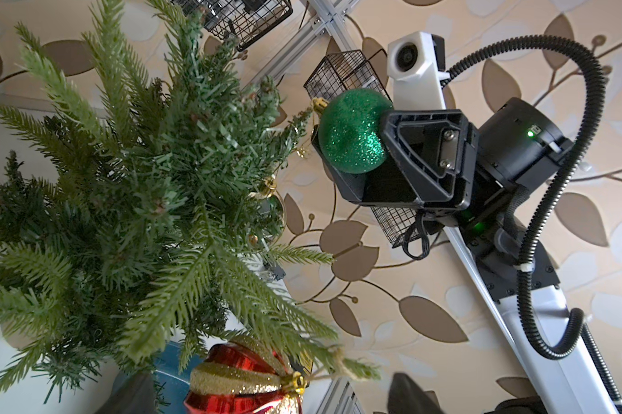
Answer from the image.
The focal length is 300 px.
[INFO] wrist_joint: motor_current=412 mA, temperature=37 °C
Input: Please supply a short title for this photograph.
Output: Robot Decorating for Christmas
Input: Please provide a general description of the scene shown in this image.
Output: A robotic arm with a black gripper and a corrugated black cable holds a shiny ornament beside an artificial evergreen tree. Another decoration, in red and gold, is visible near the lower edge. The background is a beige surface patterned with leaves, with black wire baskets in front of it.
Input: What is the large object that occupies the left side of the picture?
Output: An artificial Christmas tree
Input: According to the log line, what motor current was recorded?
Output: 412 mA
Input: In the real world, how wide is the green glitter bauble seen at (350, 133) in mm? Leave out the unit.
Output: 45
